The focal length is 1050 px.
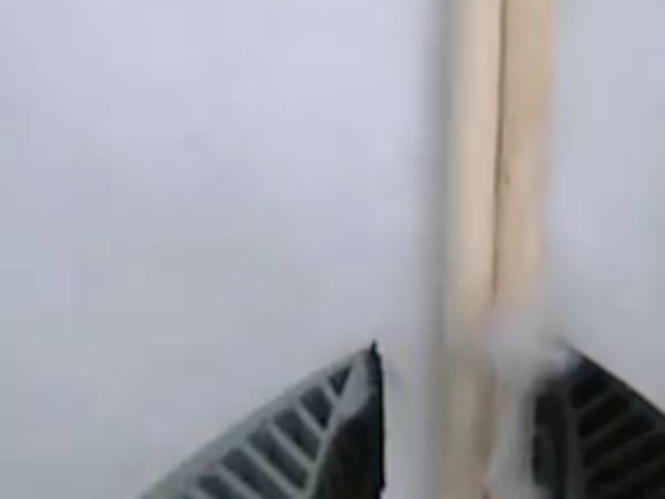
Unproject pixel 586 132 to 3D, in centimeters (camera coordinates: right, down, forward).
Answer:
(2.9, -1.3, 11.6)

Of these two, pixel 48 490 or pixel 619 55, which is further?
pixel 48 490

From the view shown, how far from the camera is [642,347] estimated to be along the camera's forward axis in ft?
0.397

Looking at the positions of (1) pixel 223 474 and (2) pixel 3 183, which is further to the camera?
(2) pixel 3 183

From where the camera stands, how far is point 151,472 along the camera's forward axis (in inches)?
5.29

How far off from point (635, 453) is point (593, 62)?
42mm

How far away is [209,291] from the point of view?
128 millimetres

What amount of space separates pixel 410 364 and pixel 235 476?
2.8cm

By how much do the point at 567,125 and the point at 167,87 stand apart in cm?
4.6

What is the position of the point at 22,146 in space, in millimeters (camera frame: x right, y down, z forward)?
(-36, -12, 128)

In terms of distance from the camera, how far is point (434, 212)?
12.1cm

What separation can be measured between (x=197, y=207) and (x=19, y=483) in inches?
1.65

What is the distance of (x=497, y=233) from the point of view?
121 millimetres

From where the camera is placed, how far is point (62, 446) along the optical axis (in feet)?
0.444

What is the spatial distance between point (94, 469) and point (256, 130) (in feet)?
0.154

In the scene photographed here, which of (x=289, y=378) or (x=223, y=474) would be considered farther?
(x=289, y=378)

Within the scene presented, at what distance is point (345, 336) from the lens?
0.414 ft

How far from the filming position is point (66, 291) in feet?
0.429

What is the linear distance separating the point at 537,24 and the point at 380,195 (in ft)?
0.087

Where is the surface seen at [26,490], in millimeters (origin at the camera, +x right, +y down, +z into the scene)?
(-37, 29, 137)

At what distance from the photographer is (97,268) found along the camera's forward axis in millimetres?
129
